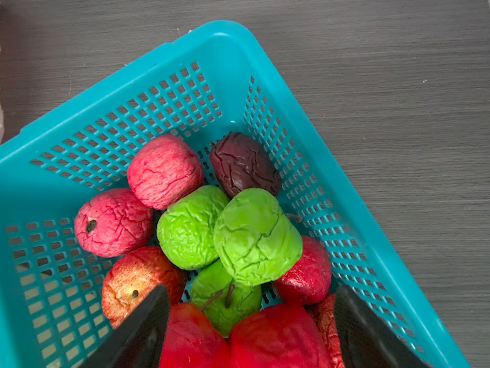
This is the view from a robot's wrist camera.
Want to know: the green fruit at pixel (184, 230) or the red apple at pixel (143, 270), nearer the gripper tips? the green fruit
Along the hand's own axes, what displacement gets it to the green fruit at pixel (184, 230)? 6.4 cm to the left / 4.5 cm down / 8.7 cm forward
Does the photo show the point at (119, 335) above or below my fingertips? below
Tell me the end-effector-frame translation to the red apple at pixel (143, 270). 10.1 cm to the left / 7.7 cm down / 7.6 cm forward
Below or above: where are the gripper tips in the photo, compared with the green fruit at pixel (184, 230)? below
